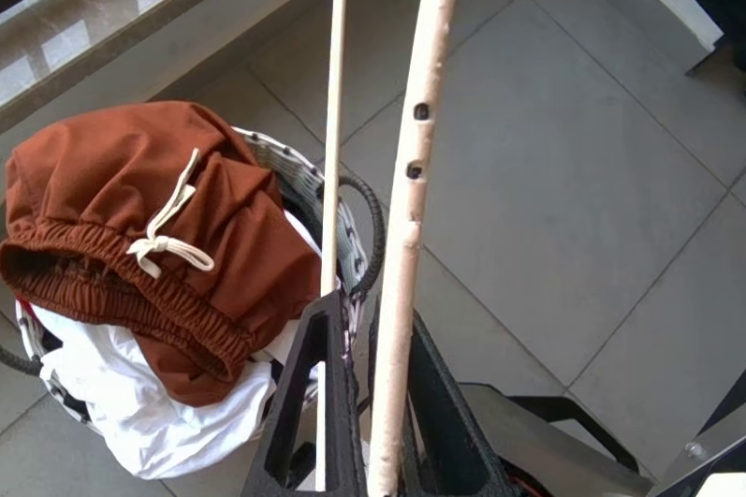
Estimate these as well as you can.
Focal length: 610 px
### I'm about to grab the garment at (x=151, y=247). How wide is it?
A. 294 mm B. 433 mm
A

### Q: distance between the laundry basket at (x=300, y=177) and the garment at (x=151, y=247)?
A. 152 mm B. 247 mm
B

